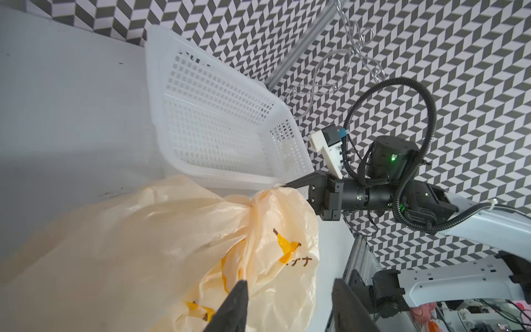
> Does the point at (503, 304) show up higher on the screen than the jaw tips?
no
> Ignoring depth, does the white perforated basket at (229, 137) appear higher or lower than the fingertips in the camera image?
higher
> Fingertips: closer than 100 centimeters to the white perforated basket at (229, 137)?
yes
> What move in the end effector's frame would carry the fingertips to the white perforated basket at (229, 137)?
12.5 centimeters left, 5.3 centimeters down and 41.7 centimeters forward
